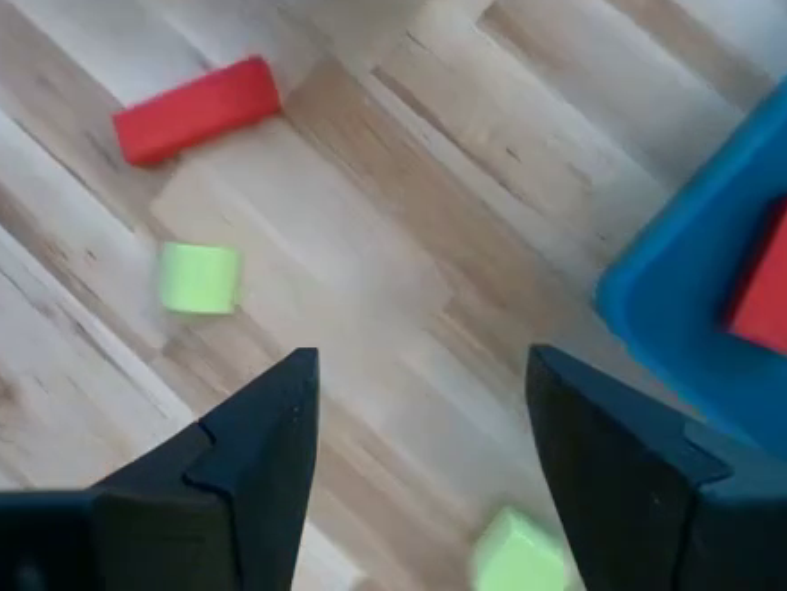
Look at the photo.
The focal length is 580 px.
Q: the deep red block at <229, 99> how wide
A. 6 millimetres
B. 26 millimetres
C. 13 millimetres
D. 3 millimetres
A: B.
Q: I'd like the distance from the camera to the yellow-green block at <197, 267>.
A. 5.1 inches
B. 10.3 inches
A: B.
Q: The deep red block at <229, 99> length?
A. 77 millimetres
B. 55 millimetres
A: A.
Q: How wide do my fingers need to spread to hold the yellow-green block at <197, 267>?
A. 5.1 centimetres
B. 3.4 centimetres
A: B.
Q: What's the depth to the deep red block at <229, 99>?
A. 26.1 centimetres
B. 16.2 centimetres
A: A.
